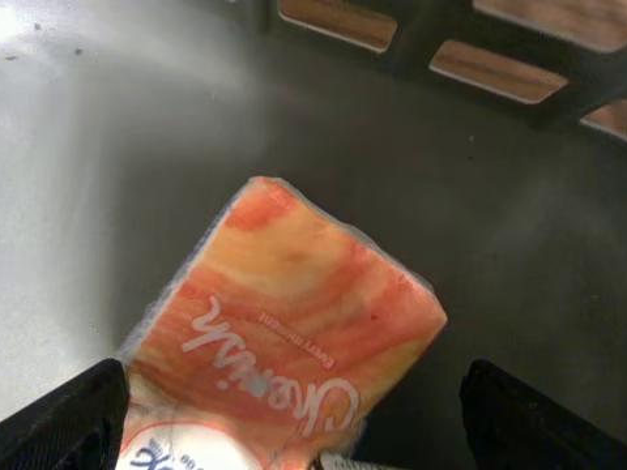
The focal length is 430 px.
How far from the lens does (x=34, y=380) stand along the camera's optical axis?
0.113 m

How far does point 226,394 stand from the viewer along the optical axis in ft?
0.280

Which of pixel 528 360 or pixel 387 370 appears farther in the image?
pixel 528 360

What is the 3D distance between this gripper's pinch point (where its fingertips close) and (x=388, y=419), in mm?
36

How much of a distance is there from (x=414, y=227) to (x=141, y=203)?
7.3 cm

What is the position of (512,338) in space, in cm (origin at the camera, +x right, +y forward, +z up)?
(5.2, 11.4, -2.7)

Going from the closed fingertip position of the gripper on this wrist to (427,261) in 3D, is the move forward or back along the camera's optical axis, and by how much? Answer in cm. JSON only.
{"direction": "forward", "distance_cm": 1.8}

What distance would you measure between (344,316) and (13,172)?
0.325ft

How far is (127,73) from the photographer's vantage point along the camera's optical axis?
0.370ft

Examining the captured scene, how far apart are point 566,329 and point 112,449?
0.374 ft

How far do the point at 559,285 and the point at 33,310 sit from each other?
142 millimetres

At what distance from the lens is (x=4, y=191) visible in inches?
4.42

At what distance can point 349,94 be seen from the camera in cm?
11.0

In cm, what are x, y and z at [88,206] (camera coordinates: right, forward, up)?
(-6.2, 11.3, 0.8)

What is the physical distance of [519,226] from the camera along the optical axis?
0.113 meters

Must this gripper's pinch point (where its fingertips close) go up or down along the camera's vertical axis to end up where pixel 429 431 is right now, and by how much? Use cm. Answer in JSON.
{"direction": "down", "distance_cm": 1.8}

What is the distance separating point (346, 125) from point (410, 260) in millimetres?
39

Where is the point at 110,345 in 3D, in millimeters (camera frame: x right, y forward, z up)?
(-56, 113, -30)

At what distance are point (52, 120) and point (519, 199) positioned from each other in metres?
0.127

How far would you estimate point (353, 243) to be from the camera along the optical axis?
0.282 feet

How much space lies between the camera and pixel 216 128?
0.370 ft

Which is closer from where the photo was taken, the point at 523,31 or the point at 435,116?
the point at 523,31

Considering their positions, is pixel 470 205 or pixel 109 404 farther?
pixel 470 205

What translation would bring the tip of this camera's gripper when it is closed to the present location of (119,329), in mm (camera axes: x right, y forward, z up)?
(-47, 18, 8)

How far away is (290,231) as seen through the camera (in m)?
0.084
